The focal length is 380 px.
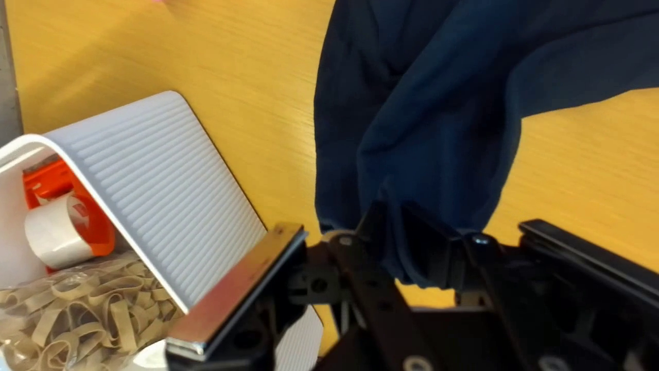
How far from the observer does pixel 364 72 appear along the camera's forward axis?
335mm

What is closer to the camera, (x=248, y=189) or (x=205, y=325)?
(x=205, y=325)

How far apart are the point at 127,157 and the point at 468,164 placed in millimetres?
279

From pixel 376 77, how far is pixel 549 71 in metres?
0.13

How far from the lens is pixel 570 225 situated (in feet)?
1.20

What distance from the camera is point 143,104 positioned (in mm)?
365

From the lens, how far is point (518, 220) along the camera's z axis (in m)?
0.38

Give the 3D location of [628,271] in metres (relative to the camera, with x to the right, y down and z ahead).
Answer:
(0.082, 0.023, 0.104)

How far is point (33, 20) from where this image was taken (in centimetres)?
41.9

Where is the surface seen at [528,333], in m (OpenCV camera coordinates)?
(0.040, 0.030, 0.076)

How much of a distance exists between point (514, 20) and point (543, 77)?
5.0 centimetres

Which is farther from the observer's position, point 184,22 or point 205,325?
point 184,22

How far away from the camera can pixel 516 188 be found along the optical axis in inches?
14.35

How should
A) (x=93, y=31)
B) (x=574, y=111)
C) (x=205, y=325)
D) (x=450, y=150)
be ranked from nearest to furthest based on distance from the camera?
(x=205, y=325)
(x=450, y=150)
(x=574, y=111)
(x=93, y=31)

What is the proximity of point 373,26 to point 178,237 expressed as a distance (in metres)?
0.25

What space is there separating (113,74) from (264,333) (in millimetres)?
440

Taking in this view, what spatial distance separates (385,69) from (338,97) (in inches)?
2.12

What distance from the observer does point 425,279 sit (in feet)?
0.45

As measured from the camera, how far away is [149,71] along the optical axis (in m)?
0.41

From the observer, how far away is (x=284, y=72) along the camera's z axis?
0.37 metres

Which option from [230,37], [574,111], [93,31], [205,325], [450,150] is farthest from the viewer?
[93,31]

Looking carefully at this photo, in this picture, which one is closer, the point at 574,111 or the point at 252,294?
the point at 252,294

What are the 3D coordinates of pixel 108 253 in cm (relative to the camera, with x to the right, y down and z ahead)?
(-28.4, 8.5, 48.5)
